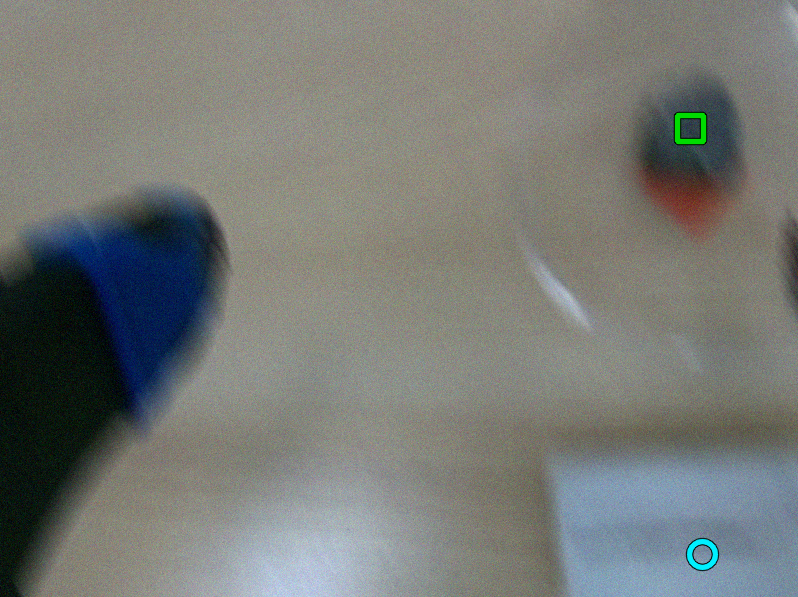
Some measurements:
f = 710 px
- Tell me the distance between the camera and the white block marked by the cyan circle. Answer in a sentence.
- As far as I can tell, the white block marked by the cyan circle is 15.8 centimeters from the camera.
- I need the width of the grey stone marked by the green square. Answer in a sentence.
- The width across the grey stone marked by the green square works out to 2.0 centimeters.
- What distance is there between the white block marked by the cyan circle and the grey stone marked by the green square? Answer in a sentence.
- The white block marked by the cyan circle and the grey stone marked by the green square sit about 9.6 centimeters from each other.
